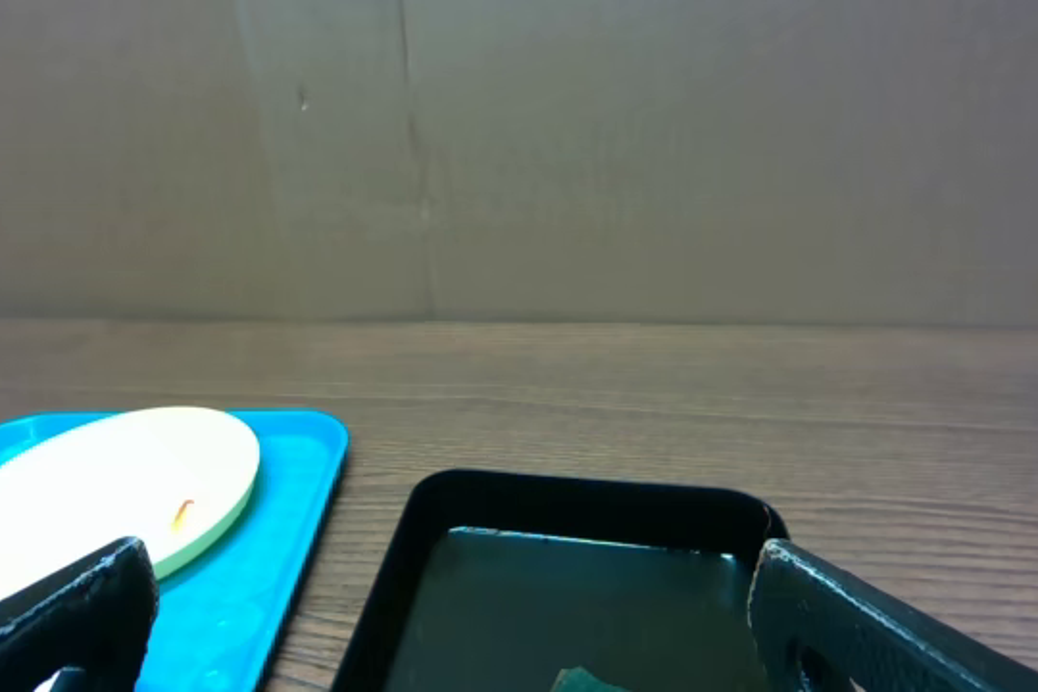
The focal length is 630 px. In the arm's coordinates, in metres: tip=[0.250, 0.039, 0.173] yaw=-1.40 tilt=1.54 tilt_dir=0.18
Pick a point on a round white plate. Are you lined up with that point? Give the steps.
Round white plate: pixel (145, 473)
Where the gripper would land if lowered vertically: below the picture
Offset right in the picture ≈ -0.227 m
Offset up in the picture ≈ 0.274 m
Picture right, in the arm's axes = (cos(yaw), sin(yaw)) = (cos(-1.40), sin(-1.40)) = (0.170, -0.985)
Picture up, in the arm's axes = (-sin(yaw), cos(yaw)) = (0.985, 0.170)
Move = offset right × picture right + offset up × picture up = -0.227 × (0.170, -0.985) + 0.274 × (0.985, 0.170) = (0.231, 0.270) m
Target = tip + move = (0.250, 0.039) + (0.231, 0.270) = (0.481, 0.309) m
Length of the move = √(0.231² + 0.270²) = 0.355 m
Lined up (within 0.02 m)? 0.355 ≥ 0.02, so no
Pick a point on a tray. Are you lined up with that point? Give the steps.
Tray: pixel (227, 596)
Where the gripper would land if lowered vertically: below the picture
Offset right in the picture ≈ -0.134 m
Offset up in the picture ≈ 0.166 m
Picture right, in the arm's axes = (cos(yaw), sin(yaw)) = (cos(-1.40), sin(-1.40)) = (0.170, -0.985)
Picture up, in the arm's axes = (-sin(yaw), cos(yaw)) = (0.985, 0.170)
Move = offset right × picture right + offset up × picture up = -0.134 × (0.170, -0.985) + 0.166 × (0.985, 0.170) = (0.141, 0.160) m
Target = tip + move = (0.250, 0.039) + (0.141, 0.160) = (0.391, 0.199) m
Length of the move = √(0.141² + 0.160²) = 0.213 m
Lined up (within 0.02 m)? 0.213 ≥ 0.02, so no
